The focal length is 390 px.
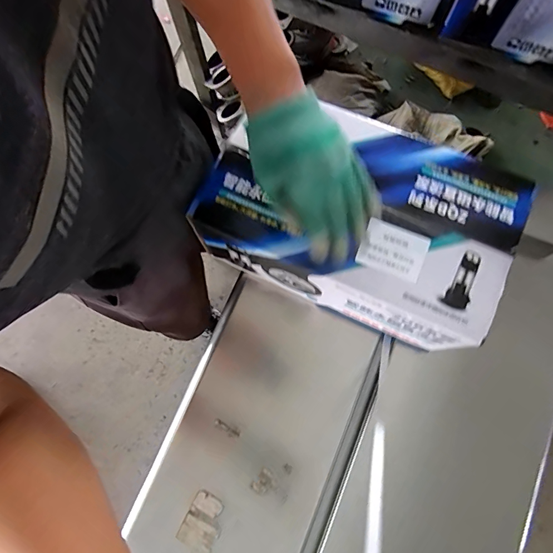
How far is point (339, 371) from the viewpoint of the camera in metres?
1.08

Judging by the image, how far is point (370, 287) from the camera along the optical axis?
0.48 m

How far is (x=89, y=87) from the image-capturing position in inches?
10.56

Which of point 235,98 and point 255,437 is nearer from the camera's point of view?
point 255,437

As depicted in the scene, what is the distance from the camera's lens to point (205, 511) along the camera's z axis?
0.58 meters

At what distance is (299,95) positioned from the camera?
0.36 m

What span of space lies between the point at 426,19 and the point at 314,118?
0.50m

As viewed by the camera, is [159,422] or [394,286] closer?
[394,286]

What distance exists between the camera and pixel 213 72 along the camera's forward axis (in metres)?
1.24

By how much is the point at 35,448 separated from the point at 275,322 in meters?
0.85

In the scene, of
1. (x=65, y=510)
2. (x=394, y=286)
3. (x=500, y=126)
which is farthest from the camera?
(x=500, y=126)

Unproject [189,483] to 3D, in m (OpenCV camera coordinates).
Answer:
(-0.174, 0.416, 0.777)

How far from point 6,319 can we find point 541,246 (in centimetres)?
74.7

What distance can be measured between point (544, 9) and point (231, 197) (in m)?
0.57

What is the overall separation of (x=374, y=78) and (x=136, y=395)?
1471 millimetres

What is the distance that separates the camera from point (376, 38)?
0.76 m

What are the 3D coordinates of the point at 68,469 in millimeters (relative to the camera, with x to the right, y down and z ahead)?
(-172, 160, 320)

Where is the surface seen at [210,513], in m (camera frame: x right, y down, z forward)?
(-0.099, 0.353, 0.575)

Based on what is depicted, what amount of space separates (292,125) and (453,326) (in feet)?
1.00

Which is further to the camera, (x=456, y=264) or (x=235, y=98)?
(x=235, y=98)

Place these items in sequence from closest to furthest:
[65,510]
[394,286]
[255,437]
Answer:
[65,510]
[394,286]
[255,437]

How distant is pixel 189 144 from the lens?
0.49 metres

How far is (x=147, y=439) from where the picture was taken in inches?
49.65
